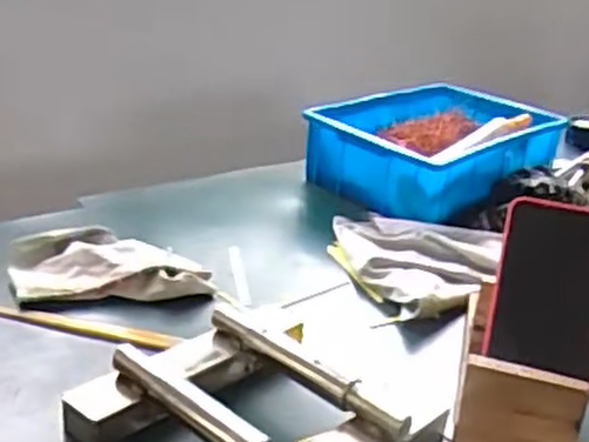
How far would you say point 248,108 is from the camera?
134.9 centimetres

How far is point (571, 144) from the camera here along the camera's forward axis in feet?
3.99

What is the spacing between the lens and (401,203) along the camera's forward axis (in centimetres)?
89.5

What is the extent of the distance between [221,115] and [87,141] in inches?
8.46

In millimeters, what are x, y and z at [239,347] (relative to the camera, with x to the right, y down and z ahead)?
(-41, 94, 621)

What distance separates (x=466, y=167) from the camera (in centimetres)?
89.9

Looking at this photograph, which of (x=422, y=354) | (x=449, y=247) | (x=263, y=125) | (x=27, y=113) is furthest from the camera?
(x=263, y=125)

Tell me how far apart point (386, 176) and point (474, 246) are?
0.426 feet

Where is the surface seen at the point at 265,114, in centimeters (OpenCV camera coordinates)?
(-4.8, -17.2, 135.2)

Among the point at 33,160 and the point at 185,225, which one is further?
the point at 33,160

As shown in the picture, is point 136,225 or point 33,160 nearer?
point 136,225

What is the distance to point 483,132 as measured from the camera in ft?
3.21

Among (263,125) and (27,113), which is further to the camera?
(263,125)

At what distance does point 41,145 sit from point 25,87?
8.8cm

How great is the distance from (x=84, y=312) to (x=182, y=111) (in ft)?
2.22

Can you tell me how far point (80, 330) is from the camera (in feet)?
2.17

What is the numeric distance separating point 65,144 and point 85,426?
2.552 ft

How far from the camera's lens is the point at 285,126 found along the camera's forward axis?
53.48 inches

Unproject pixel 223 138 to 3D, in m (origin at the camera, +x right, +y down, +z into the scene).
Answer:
(-0.111, -0.131, 1.318)

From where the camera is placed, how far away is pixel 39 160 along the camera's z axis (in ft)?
4.10

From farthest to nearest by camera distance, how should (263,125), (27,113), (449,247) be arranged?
1. (263,125)
2. (27,113)
3. (449,247)

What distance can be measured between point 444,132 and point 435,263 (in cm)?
27.3

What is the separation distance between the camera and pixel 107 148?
1270 mm
